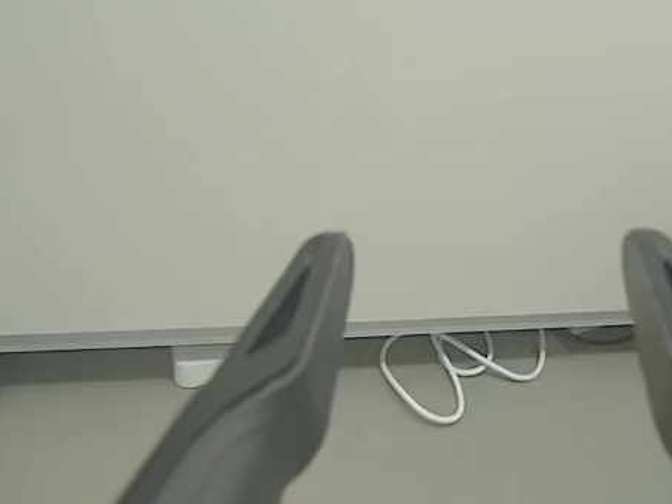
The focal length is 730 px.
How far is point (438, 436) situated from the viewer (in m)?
0.769

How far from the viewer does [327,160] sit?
0.701 metres

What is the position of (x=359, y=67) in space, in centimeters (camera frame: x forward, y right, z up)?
(65.1, 2.1, 16.4)

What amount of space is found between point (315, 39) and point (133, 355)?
44.2 centimetres

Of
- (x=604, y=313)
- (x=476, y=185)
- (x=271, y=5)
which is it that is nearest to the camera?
(x=271, y=5)

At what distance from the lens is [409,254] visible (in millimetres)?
758

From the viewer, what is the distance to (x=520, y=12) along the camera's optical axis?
2.036 feet

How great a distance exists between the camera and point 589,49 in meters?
0.637

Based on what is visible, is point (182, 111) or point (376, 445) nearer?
point (182, 111)

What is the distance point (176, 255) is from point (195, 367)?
14.6 cm

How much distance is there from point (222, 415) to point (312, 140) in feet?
2.038

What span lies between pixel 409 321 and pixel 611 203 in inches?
9.98

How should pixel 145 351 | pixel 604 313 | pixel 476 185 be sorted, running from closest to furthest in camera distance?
pixel 476 185
pixel 604 313
pixel 145 351

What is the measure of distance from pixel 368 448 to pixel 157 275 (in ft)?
0.885

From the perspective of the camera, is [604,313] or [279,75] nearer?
[279,75]

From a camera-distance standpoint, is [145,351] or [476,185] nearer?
[476,185]

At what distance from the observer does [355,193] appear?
72.0cm

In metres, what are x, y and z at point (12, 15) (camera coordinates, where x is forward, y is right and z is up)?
(0.636, -0.253, 0.190)

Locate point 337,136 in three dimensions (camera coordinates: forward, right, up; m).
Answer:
(0.688, 0.003, 0.107)

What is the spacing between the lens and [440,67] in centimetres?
64.9

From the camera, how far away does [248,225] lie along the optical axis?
0.739 metres

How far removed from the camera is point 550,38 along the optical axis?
0.632 meters

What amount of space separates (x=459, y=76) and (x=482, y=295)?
25.3 centimetres
